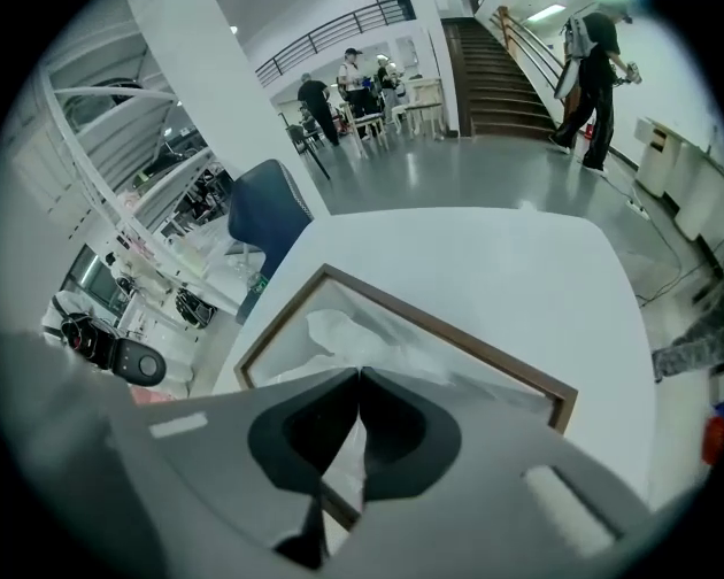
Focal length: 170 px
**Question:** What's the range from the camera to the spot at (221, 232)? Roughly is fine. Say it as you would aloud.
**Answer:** Eighty-six centimetres.

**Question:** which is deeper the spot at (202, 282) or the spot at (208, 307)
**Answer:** The spot at (208, 307).

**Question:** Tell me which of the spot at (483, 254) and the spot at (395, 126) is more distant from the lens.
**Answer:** The spot at (395, 126).

